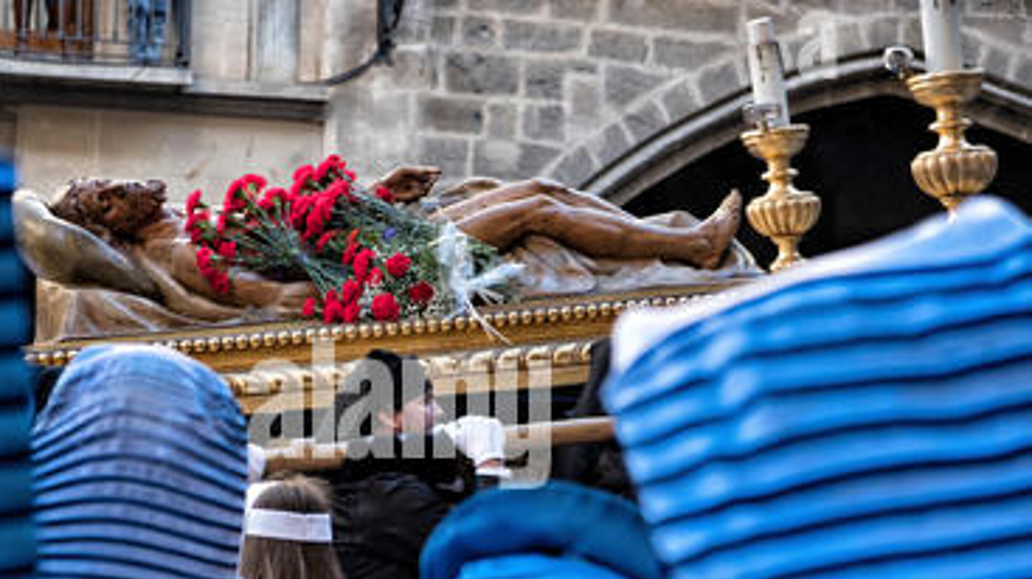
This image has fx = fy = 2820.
Prompt: The white headband at pixel (x=288, y=527) from the spot at (x=895, y=394), distance?
Response: about 5.4 ft

Prompt: distance from the spot at (x=260, y=341) to the spot at (x=217, y=279)?
Response: about 0.8 ft

Prompt: Tell me which of the white headband and the spot at (x=591, y=541) sits nearer to the lens.
Response: the spot at (x=591, y=541)

Prompt: Need depth of the spot at (x=895, y=394) from the camera.
Response: about 10.7 ft

Prompt: Tell me how far into the scene the spot at (x=260, y=341) sits, measured from the camera.
Response: about 22.6 ft

Prompt: What's the camera's distance to the spot at (x=217, y=279)?
Response: about 23.1 ft

